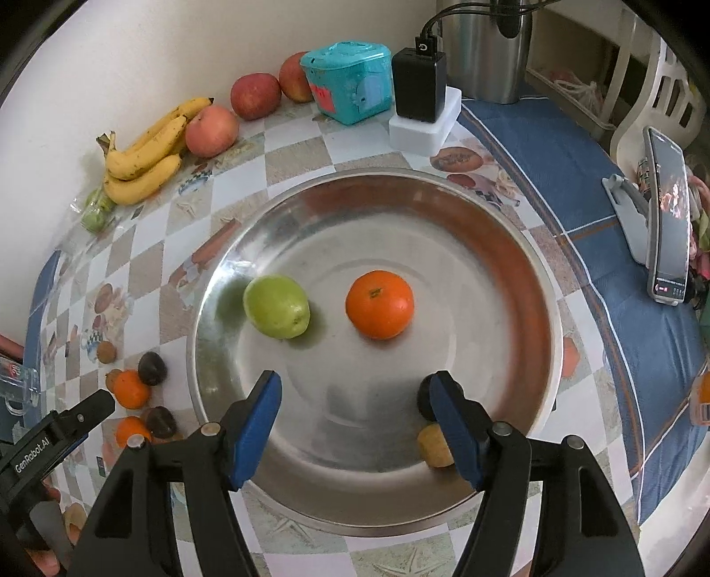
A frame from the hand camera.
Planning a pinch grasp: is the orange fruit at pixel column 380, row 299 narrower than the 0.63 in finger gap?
nope
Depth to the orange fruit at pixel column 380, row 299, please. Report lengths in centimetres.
Estimated at 14.6 cm.
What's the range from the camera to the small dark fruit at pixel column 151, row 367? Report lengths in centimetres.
Roughly 17.4 cm.
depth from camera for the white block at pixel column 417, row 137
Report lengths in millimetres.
I'd say 208 mm.
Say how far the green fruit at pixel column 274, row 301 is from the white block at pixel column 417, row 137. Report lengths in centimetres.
About 19.0 cm, straight-line.
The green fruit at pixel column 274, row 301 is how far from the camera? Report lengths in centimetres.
The camera is 15.7 cm from the green fruit at pixel column 274, row 301.
